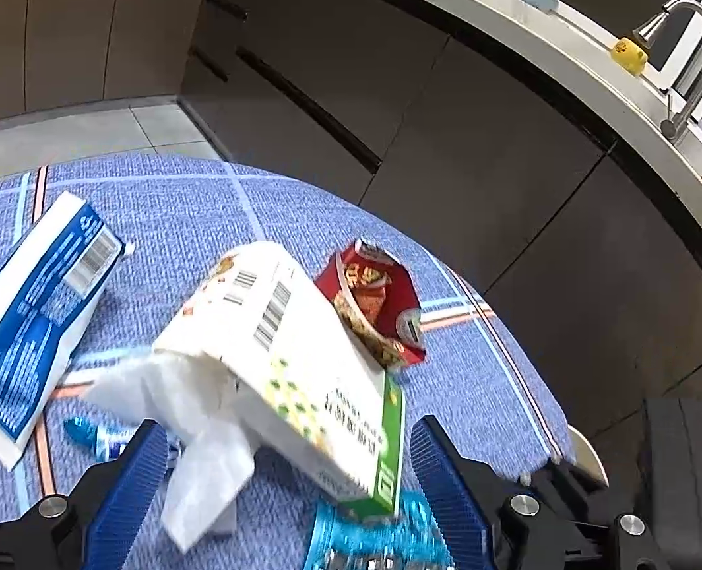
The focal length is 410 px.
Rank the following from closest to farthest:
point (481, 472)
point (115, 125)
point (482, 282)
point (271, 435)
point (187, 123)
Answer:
point (481, 472)
point (271, 435)
point (482, 282)
point (115, 125)
point (187, 123)

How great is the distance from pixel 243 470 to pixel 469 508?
91 millimetres

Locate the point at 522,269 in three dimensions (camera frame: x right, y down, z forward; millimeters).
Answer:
(299, -32, 660)

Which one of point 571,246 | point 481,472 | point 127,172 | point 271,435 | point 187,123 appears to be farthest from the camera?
point 187,123

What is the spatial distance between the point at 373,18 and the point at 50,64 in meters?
1.11

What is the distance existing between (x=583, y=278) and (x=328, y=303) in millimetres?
547

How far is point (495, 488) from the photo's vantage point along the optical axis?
0.08 m

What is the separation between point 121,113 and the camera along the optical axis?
1.29 meters

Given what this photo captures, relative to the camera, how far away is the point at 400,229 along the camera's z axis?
0.84m

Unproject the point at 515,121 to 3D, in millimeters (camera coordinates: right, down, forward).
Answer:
(279, -273, 598)

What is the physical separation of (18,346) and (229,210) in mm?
185

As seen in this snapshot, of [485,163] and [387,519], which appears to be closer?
[387,519]

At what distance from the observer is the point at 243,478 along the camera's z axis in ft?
0.44

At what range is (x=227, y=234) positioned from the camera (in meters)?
0.28

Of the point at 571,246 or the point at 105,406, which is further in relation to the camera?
the point at 571,246

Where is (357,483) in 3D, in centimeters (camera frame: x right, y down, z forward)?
(0.5, 8.0, 15.1)

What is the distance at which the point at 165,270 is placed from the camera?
23.4 centimetres

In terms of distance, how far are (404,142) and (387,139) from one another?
4.4 cm

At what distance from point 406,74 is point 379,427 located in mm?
730

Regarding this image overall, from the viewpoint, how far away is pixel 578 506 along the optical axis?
0.17m

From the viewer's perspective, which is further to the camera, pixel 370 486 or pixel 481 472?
pixel 370 486

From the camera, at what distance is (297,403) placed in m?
0.14

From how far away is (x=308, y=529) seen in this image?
0.17 metres
